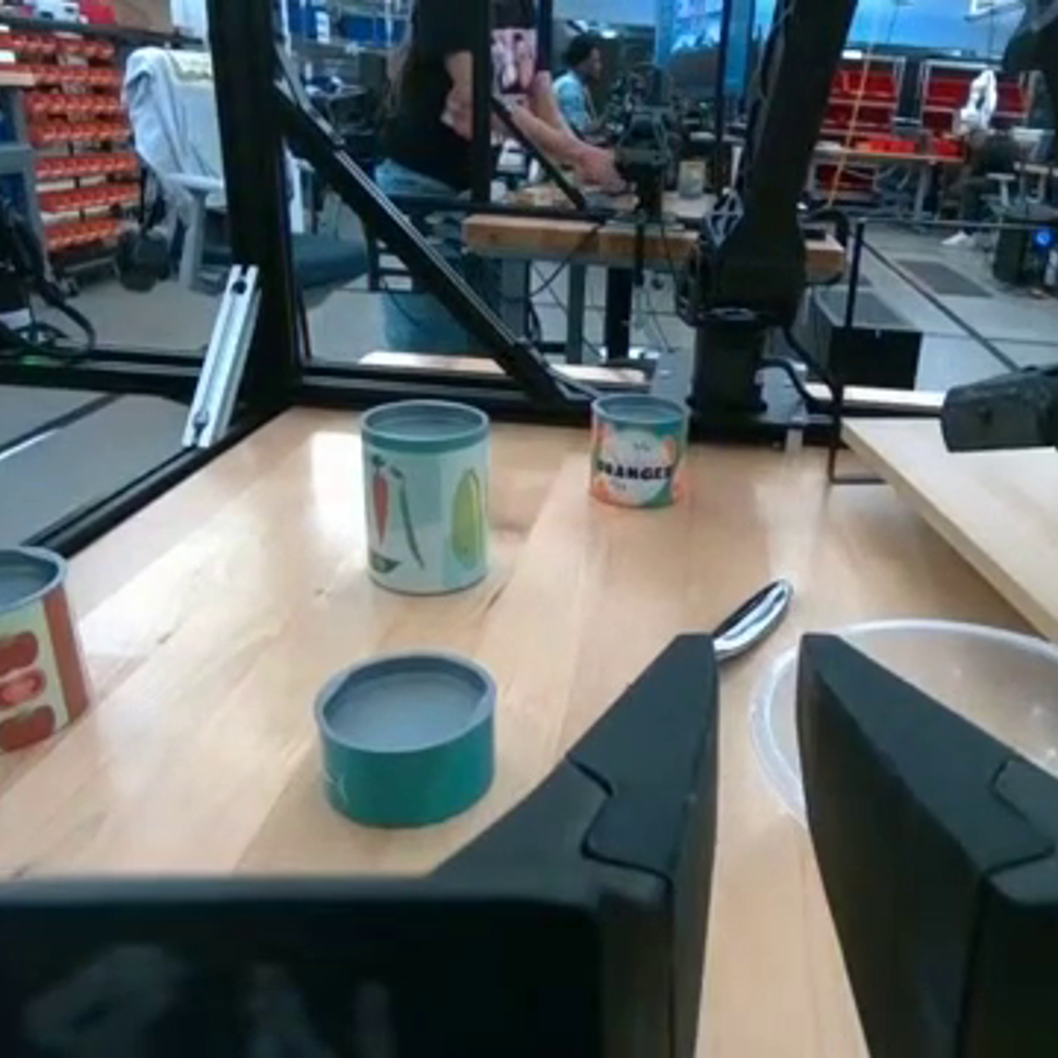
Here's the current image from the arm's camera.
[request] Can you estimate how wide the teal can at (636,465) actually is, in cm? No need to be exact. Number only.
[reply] 6
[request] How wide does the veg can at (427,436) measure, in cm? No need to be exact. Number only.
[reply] 6
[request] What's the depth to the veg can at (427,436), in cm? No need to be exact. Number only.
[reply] 47
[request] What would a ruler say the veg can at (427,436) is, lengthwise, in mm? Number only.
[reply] 105
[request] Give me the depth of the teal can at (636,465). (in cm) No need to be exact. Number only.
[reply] 60
